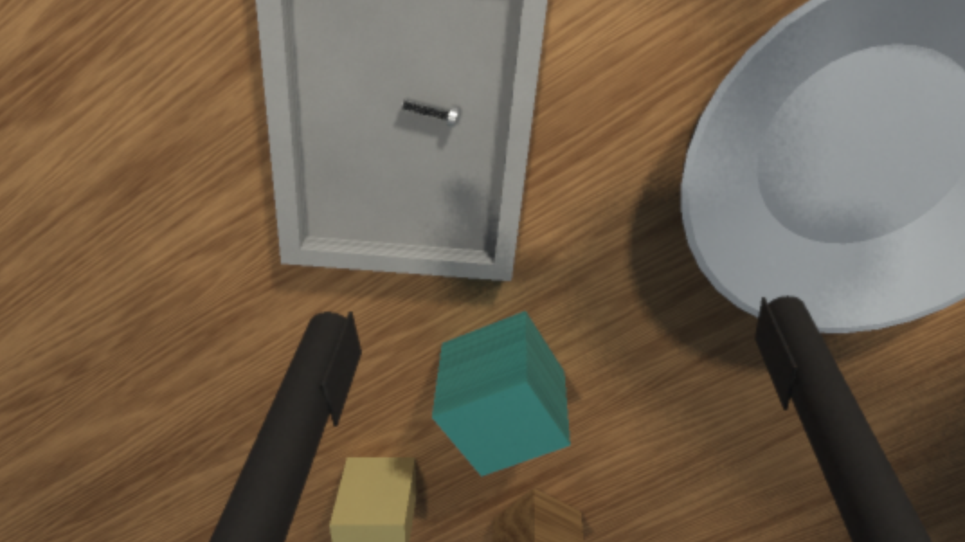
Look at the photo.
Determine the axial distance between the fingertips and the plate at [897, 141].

11.9 cm.

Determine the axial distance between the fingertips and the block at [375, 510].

8.9 cm.

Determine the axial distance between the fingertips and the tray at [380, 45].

11.4 cm.

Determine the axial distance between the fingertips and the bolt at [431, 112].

11.0 cm.

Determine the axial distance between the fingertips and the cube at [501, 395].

7.7 cm.

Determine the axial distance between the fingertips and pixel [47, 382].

11.3 cm.

